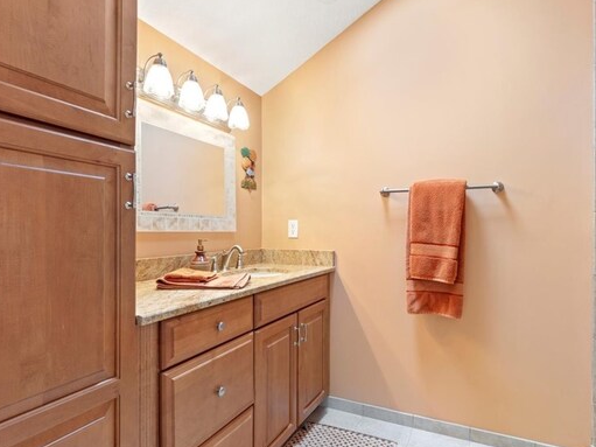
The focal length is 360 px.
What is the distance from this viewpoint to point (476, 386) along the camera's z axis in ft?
5.99

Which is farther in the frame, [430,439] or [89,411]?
[430,439]

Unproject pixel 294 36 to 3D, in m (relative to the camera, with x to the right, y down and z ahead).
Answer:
(-0.02, -1.10, 2.08)

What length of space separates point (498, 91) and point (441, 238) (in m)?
0.82

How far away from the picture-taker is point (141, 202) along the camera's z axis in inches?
66.1

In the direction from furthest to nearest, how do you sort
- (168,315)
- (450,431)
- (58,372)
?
(450,431), (168,315), (58,372)

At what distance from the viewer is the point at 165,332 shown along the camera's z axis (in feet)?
3.58

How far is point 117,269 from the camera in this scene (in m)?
0.97

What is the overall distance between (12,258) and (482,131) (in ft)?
6.34

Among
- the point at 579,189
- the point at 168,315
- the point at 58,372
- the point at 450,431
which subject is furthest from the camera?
the point at 450,431

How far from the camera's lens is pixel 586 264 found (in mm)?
1588

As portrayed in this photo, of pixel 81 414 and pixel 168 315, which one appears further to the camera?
pixel 168 315

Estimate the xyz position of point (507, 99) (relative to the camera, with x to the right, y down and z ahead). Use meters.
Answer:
(1.08, -0.63, 1.73)

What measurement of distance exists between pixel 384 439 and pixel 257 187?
64.8 inches

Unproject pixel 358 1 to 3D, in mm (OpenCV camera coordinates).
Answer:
(353, -1276, 2004)

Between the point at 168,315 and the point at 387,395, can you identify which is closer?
the point at 168,315

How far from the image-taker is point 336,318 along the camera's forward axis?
2.20 metres

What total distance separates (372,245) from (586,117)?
1.23 metres

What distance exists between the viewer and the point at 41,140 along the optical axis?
821mm

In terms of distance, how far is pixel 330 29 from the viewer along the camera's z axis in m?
2.12

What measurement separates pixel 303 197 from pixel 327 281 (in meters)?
0.56

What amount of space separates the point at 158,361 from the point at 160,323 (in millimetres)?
108

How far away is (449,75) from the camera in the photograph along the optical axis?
187cm
